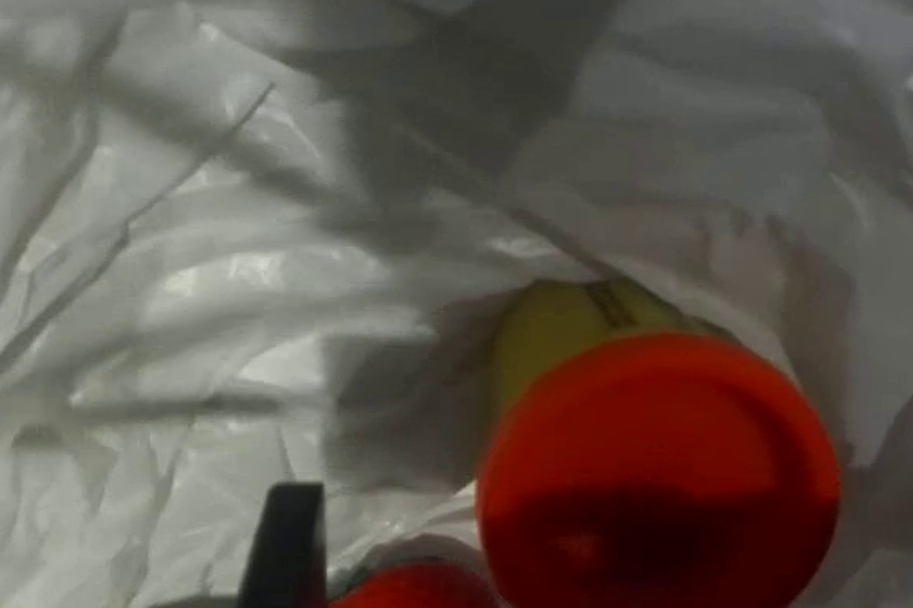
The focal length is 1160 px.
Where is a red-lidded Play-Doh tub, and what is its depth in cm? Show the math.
Position in the image: (662, 485)
Opposite edges: (483, 456), (841, 495)
Span in the image = sqrt((841 - 483)^2 + (495 - 456)^2) = 360 px
Physical span ≈ 5.1 cm
Depth = focal length * physical span / span in the image = 1160 * 5.1 / 360 = 16.4 cm
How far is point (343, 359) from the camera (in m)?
0.204
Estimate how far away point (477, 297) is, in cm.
19.7
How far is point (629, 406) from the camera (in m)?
0.158
